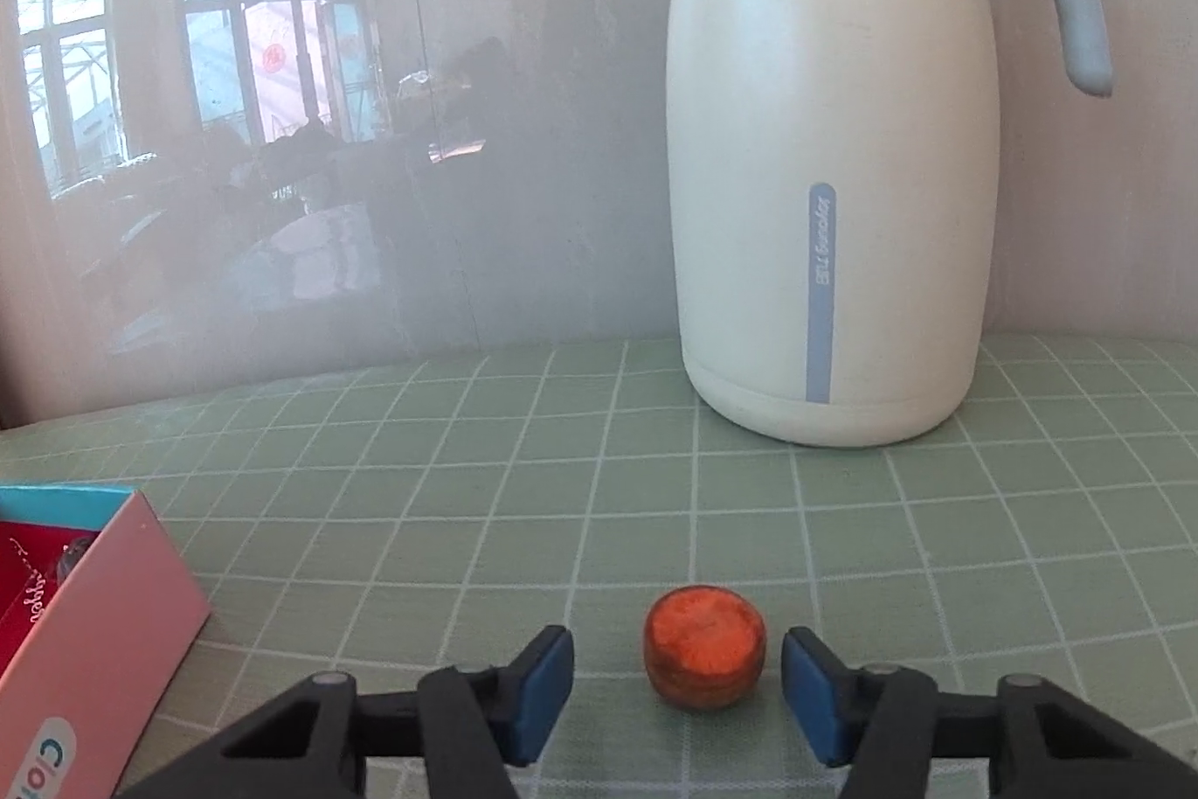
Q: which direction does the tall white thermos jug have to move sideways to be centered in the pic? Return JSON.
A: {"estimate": "left"}
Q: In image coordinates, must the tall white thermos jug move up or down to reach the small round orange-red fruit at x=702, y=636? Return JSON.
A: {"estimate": "down"}
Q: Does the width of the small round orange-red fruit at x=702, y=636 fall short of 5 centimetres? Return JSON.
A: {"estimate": true}
